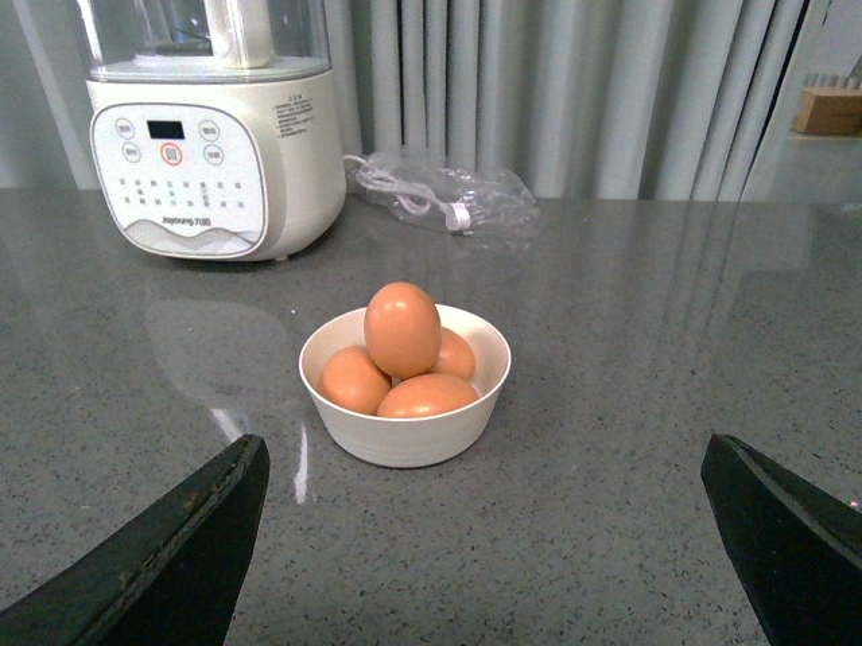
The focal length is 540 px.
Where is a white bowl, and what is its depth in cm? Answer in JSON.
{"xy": [406, 436], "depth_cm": 26.2}
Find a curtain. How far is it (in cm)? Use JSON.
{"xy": [606, 94], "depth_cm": 66.1}
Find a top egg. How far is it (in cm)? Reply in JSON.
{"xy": [402, 330], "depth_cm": 27.8}
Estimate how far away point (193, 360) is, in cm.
37.9
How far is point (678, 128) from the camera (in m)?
0.668
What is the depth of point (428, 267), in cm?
52.0
